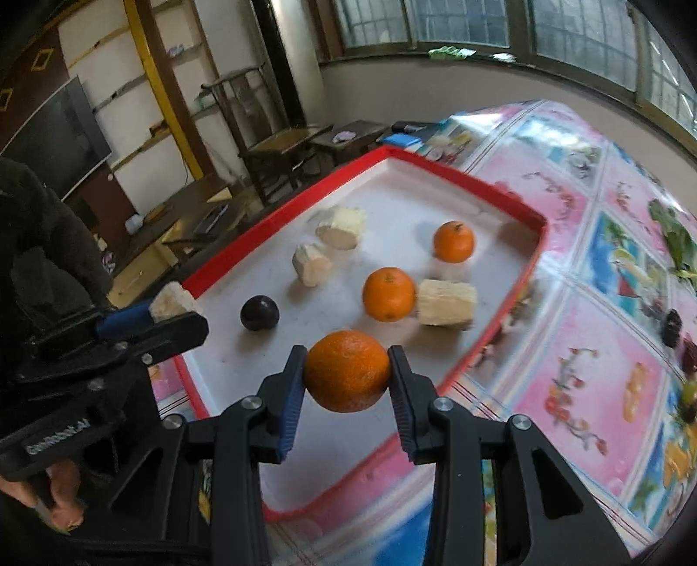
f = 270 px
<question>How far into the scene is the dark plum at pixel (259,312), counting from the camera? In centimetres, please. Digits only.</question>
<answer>18.2</answer>
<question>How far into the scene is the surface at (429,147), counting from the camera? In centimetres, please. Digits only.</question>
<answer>28.9</answer>
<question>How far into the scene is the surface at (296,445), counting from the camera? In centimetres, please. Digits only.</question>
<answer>14.1</answer>
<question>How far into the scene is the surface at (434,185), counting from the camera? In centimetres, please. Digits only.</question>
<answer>26.0</answer>
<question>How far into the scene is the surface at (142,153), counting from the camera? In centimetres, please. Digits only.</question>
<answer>123.2</answer>
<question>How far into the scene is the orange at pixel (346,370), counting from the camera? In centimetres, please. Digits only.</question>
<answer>9.9</answer>
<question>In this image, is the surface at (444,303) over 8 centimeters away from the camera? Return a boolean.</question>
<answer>True</answer>
